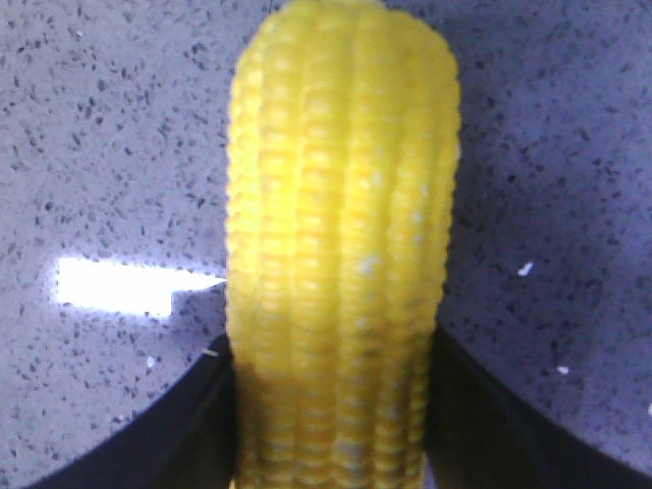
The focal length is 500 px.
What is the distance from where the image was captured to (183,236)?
0.462 feet

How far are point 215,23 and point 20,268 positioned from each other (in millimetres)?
87

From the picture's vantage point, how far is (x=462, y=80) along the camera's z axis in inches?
5.30

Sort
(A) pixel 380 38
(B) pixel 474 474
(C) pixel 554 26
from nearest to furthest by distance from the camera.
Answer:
1. (B) pixel 474 474
2. (A) pixel 380 38
3. (C) pixel 554 26

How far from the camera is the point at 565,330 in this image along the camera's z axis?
0.142m

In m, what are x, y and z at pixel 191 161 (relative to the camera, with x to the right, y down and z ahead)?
(-0.036, -0.020, 0.138)

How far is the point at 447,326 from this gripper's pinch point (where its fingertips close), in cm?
4.1

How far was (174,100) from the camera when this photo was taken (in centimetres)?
13.6

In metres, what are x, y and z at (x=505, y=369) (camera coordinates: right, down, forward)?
(0.052, 0.039, 0.143)

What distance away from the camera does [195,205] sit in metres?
0.140

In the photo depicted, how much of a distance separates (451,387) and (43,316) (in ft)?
0.382

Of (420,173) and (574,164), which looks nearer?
(420,173)

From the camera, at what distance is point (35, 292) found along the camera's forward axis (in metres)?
0.144

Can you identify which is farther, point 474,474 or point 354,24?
point 354,24

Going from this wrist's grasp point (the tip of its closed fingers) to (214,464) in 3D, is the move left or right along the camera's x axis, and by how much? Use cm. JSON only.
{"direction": "left", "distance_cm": 1.7}

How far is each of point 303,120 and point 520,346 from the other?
97mm

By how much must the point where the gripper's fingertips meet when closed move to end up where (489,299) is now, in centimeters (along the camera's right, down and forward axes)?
(4.4, -1.3, 2.4)

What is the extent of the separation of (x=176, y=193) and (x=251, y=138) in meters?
0.057

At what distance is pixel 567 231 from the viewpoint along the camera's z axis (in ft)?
0.454

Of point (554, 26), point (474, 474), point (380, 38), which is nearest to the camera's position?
point (474, 474)

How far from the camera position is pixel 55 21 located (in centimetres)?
13.4

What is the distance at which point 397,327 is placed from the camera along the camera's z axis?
9.2 centimetres

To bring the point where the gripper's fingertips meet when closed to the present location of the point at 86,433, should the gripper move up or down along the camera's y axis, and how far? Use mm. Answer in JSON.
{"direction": "down", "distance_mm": 27}

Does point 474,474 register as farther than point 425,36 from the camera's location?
No

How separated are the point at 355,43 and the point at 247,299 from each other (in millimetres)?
49

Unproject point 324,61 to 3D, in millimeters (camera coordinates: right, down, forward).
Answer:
(0, -28, 83)

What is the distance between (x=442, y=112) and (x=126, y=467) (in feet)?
0.237
